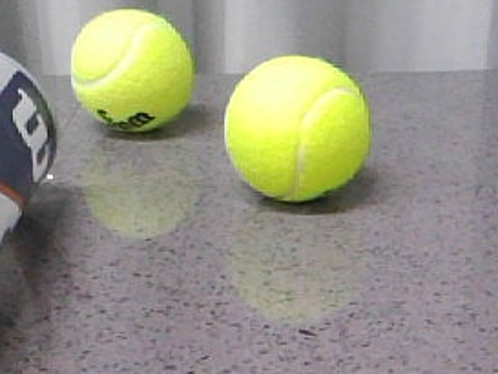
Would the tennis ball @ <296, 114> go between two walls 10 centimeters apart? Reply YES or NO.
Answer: YES
